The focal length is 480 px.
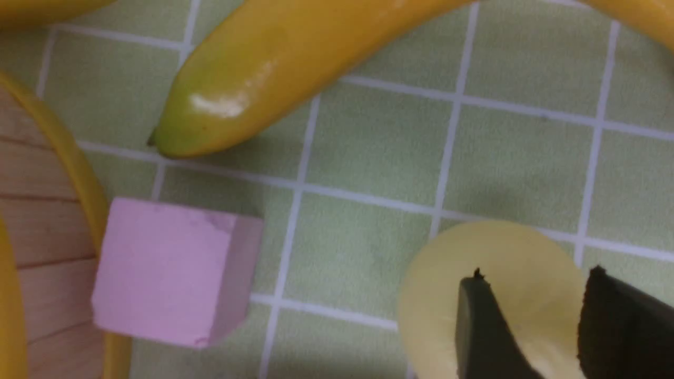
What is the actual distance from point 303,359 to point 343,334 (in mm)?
15

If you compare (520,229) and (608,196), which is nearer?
(520,229)

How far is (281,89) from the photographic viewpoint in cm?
13.7

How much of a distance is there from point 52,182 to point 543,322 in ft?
0.488

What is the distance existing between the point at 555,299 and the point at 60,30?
18.4 centimetres

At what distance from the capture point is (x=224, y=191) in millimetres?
161

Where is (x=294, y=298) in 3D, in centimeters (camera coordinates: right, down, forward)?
(-1.8, 3.3, 15.8)

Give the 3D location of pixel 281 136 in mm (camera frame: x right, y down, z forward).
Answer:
(-22, -21, 161)

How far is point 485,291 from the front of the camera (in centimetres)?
10.8

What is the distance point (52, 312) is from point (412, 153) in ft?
0.376

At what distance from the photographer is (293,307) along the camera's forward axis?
6.22 inches

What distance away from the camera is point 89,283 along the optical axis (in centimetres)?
14.4

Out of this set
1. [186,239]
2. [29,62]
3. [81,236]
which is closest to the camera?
[186,239]

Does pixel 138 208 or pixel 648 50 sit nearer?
pixel 138 208

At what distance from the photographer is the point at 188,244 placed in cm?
12.6

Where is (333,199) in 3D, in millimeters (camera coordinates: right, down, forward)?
(-5, 1, 159)

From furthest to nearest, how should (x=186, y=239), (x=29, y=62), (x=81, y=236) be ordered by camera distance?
(x=29, y=62)
(x=81, y=236)
(x=186, y=239)

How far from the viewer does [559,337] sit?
0.128m

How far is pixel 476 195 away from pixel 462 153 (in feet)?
0.047

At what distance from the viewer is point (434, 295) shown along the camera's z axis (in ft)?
0.430

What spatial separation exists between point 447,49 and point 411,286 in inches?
3.16

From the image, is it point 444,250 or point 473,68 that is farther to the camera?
point 473,68

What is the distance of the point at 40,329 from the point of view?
123 millimetres
